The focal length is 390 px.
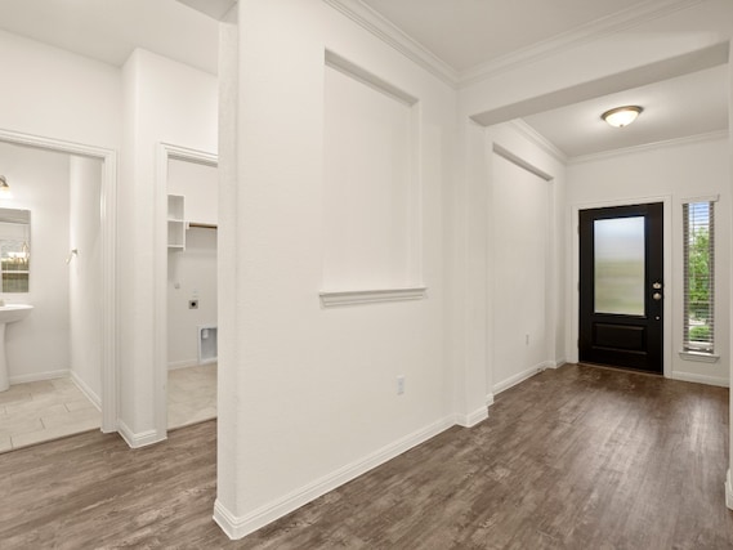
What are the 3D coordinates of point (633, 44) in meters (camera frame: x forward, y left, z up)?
(2.51, -1.64, 1.43)

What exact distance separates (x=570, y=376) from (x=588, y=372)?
0.39 metres

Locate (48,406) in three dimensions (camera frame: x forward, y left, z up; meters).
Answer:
(3.50, 2.92, -1.21)

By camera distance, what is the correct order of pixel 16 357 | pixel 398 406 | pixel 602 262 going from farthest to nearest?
1. pixel 602 262
2. pixel 16 357
3. pixel 398 406

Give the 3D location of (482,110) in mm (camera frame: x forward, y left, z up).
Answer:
(3174, -916, 1310)

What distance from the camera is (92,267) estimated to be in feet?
12.3

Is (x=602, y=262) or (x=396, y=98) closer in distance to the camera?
(x=396, y=98)

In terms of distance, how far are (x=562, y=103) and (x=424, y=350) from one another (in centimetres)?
212

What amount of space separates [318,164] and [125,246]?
5.81 feet

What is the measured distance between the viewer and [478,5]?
2.44 meters

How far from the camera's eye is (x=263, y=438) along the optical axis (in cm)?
192

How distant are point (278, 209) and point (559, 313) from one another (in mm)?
4785

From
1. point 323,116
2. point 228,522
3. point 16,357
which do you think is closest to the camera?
point 228,522

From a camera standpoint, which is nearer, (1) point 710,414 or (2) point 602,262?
(1) point 710,414

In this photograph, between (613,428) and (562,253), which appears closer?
(613,428)

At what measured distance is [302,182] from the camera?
2097 mm

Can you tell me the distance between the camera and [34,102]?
8.62 feet

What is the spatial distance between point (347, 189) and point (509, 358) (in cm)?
296

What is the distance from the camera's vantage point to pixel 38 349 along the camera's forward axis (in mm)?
4349

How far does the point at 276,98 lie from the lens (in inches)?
77.6

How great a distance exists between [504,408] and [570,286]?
2778 millimetres

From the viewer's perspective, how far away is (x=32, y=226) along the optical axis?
14.4ft

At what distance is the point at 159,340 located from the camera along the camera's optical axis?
9.49ft
